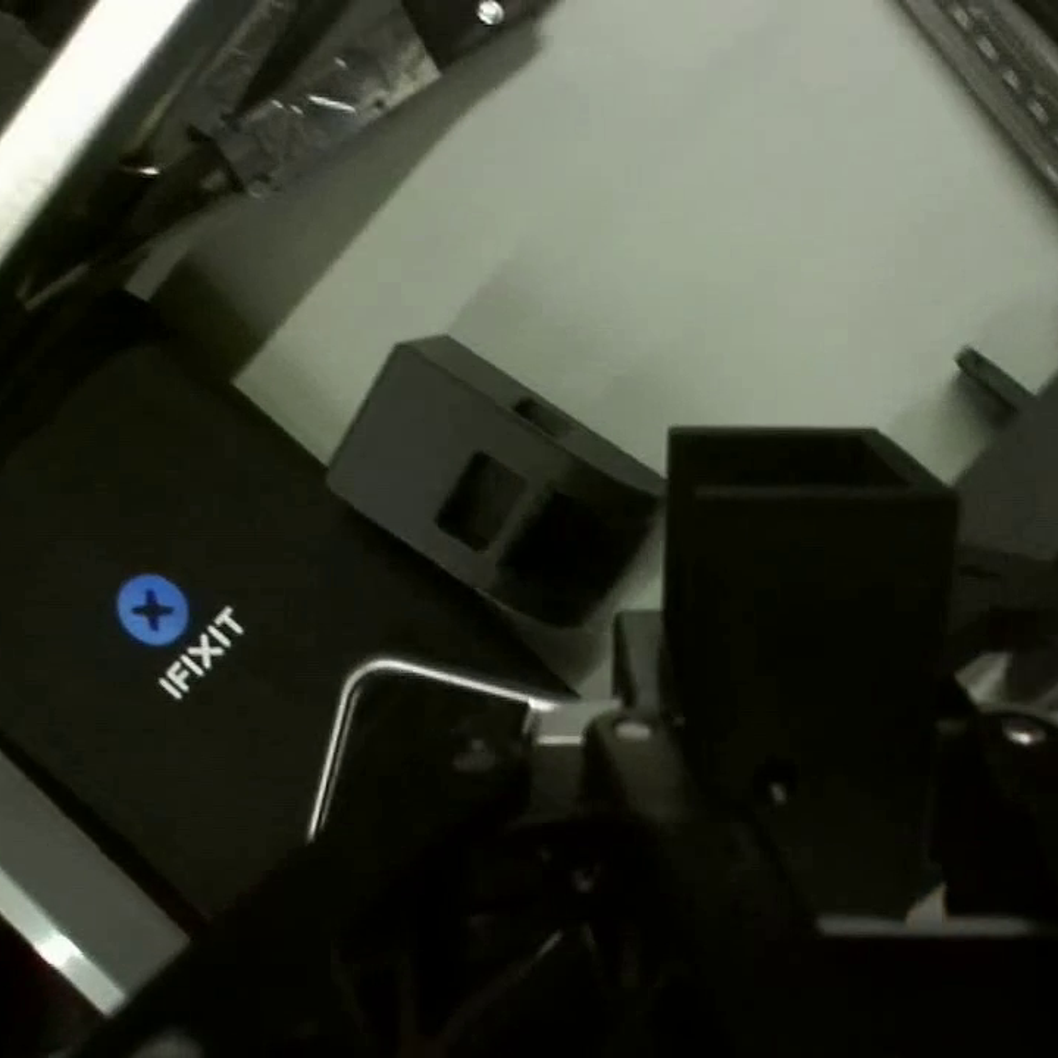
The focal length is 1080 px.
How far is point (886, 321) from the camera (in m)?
0.297
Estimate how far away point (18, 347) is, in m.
0.310
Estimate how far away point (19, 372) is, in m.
0.306
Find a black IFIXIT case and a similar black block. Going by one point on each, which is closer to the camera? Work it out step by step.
Black IFIXIT case: pixel (109, 587), depth ~ 31.3 cm
Similar black block: pixel (494, 484), depth ~ 28.3 cm
Compare the depths: 28.3 < 31.3
Answer: similar black block
